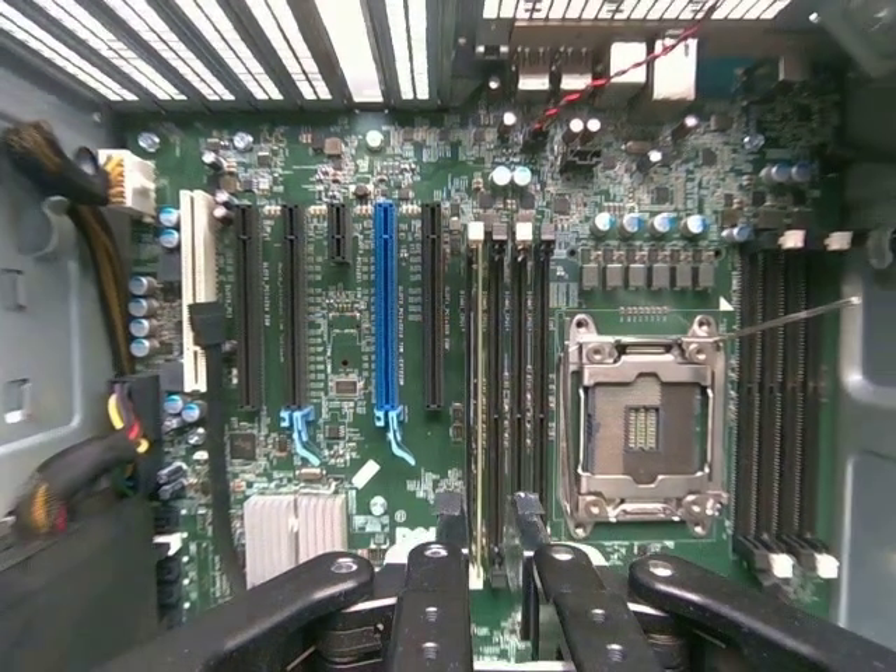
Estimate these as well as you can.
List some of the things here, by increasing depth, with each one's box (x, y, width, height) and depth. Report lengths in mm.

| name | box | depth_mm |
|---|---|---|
| black cable | [14, 431, 123, 104] | 181 |
| black cable | [189, 302, 57, 292] | 228 |
| white PCI slot | [179, 190, 38, 202] | 232 |
| black RAM slot | [283, 206, 26, 203] | 238 |
| black RAM slot | [234, 204, 29, 206] | 239 |
| black RAM slot | [328, 203, 25, 62] | 240 |
| blue expansion slot | [374, 200, 42, 265] | 240 |
| silver heatsink | [244, 494, 103, 93] | 243 |
| black RAM slot | [421, 203, 24, 207] | 244 |
| black RAM slot | [463, 248, 20, 302] | 248 |
| black RAM slot | [531, 230, 23, 274] | 248 |
| green computer motherboard | [129, 83, 711, 576] | 249 |
| black RAM slot | [484, 239, 23, 335] | 250 |
| black RAM slot | [508, 248, 24, 245] | 250 |
| black RAM slot | [778, 253, 30, 282] | 252 |
| black RAM slot | [799, 253, 33, 285] | 252 |
| black RAM slot | [735, 252, 28, 284] | 253 |
| black RAM slot | [757, 252, 28, 283] | 253 |

